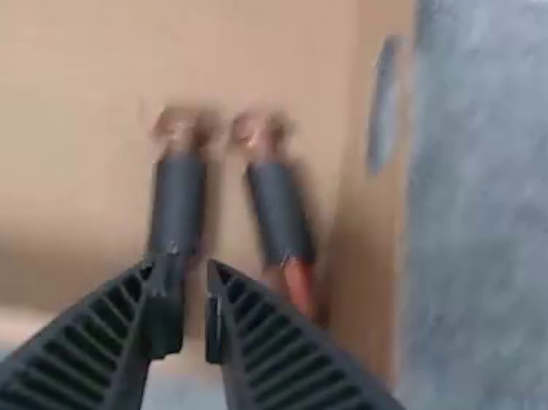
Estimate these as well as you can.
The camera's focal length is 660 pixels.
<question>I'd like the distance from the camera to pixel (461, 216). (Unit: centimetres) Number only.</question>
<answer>23.5</answer>
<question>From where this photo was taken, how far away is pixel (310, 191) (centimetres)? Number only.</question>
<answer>22.8</answer>
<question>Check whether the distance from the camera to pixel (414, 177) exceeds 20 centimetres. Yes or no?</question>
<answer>Yes.</answer>
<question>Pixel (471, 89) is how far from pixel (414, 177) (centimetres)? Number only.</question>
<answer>4.4</answer>
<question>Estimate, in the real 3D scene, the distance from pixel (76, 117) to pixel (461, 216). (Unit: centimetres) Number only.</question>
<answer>13.9</answer>
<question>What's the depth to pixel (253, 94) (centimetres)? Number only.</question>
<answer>23.7</answer>
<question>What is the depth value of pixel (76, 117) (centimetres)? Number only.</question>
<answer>22.6</answer>
